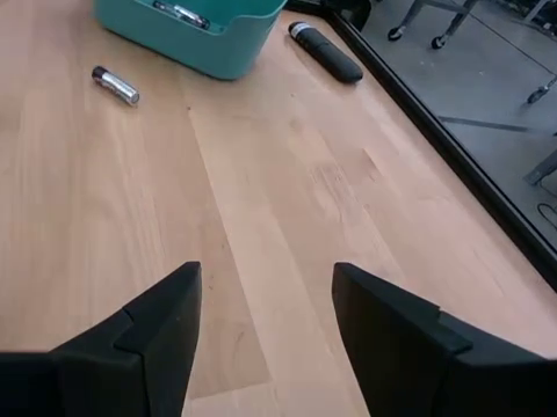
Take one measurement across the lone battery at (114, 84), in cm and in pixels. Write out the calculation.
Actual size ≈ 4.9 cm
Edge pixels: (93, 70), (137, 100)
Apparent size = √((137 - 93)² + (100 - 70)²) = 53 px
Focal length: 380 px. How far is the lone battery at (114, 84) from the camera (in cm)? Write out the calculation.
Depth = focal length × actual size / apparent size = 380 × 4.9 / 53 = 35.1 cm
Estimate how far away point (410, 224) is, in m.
0.344
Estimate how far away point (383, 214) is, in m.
0.342
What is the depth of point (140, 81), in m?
0.368
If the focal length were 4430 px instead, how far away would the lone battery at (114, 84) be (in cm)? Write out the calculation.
Depth = focal length × actual size / apparent size = 4430 × 4.9 / 53 = 409.6 cm
